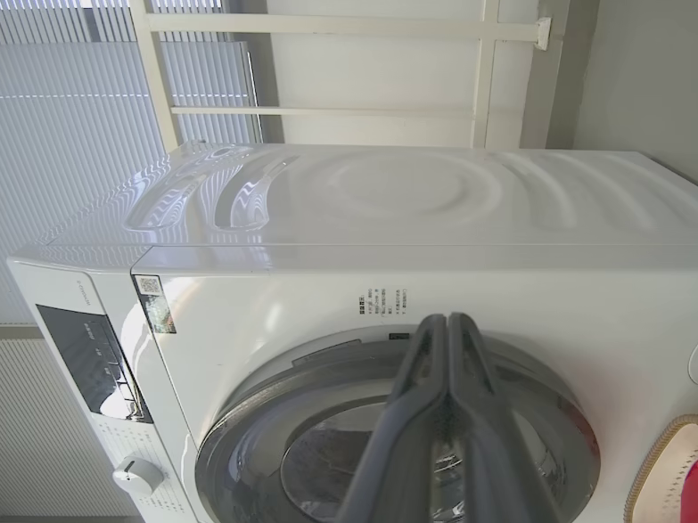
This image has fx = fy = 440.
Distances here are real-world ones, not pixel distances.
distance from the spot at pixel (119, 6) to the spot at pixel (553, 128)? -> 109.5 centimeters
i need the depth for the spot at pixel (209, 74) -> 115.2 centimeters
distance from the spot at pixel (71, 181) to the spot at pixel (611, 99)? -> 144.6 centimeters
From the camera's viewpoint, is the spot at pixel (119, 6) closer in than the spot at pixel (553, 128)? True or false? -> false
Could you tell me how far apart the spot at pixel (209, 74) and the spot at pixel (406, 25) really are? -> 50.7 centimeters
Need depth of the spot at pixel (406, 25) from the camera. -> 99.2 centimeters
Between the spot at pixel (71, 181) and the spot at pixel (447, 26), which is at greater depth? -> the spot at pixel (71, 181)
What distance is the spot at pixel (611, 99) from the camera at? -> 78.4 centimeters
